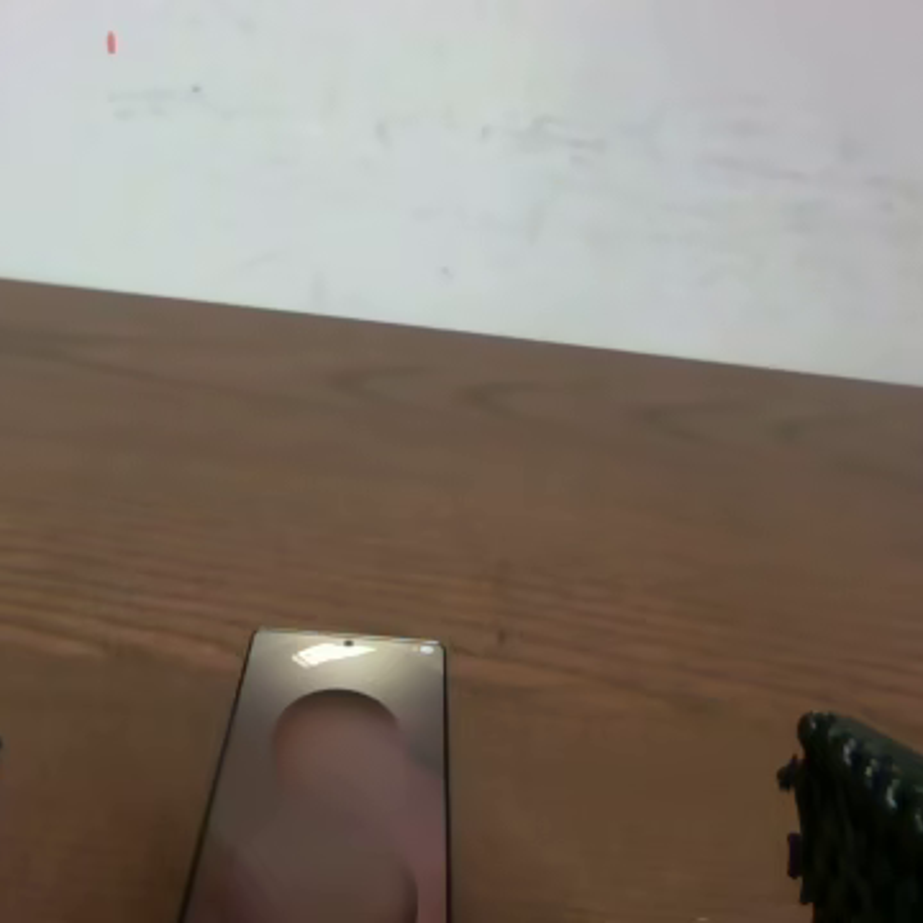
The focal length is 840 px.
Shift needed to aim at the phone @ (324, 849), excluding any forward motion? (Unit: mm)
Left by 25 millimetres, then down by 148 millimetres
